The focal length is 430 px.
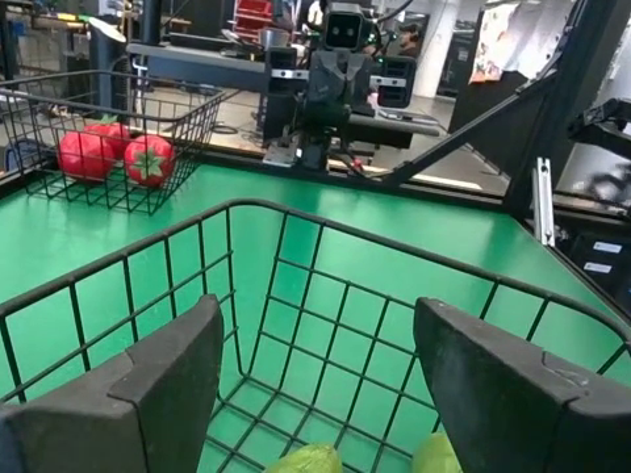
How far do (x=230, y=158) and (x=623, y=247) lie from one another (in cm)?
72.2

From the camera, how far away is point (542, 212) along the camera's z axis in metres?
0.696

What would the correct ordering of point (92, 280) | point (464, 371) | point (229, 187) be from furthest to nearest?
point (229, 187)
point (92, 280)
point (464, 371)

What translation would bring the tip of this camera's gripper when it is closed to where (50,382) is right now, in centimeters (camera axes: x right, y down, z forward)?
(-16.7, 7.2, 14.1)

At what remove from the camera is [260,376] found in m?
0.313

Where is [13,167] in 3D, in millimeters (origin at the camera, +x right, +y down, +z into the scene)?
(-423, -97, 562)

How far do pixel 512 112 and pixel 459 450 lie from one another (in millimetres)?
741

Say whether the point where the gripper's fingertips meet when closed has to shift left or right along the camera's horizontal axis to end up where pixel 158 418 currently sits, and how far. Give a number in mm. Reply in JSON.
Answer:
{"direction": "left", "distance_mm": 25}

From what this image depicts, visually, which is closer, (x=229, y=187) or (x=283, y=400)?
(x=283, y=400)

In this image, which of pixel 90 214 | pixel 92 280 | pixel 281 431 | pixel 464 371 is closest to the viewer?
pixel 464 371

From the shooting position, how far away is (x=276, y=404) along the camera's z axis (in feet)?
0.961

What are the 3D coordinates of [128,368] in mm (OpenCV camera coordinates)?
(-30, 21, 65)

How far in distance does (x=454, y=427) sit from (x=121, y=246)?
0.428m

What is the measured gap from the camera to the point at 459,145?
29.30 inches

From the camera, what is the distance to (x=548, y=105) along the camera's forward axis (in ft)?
2.336

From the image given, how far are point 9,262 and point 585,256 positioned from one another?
88.0 cm

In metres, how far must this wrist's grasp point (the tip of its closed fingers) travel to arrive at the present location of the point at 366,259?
0.419

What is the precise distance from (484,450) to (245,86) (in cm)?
114.2

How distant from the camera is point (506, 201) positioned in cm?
78.1

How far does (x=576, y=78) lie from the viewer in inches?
27.04

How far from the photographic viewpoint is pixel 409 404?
0.311m

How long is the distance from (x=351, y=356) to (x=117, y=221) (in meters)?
0.325

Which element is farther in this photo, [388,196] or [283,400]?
[388,196]

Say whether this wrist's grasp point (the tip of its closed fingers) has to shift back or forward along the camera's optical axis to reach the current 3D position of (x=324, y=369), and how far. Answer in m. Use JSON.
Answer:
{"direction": "forward", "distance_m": 0.188}

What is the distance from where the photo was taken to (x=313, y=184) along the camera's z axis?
2.455ft

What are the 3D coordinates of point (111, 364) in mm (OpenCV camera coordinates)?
(-34, 21, 67)

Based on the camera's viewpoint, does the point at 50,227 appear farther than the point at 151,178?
No
